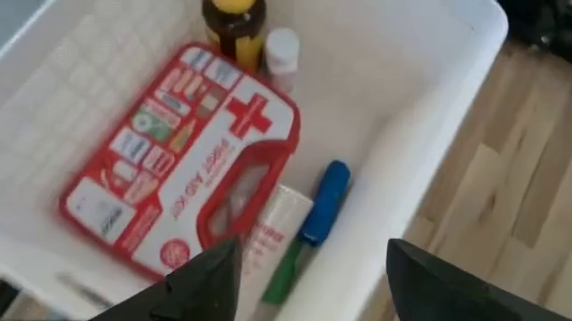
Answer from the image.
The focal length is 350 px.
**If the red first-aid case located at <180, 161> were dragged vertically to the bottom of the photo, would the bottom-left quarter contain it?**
Yes.

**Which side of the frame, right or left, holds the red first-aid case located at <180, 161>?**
Left.

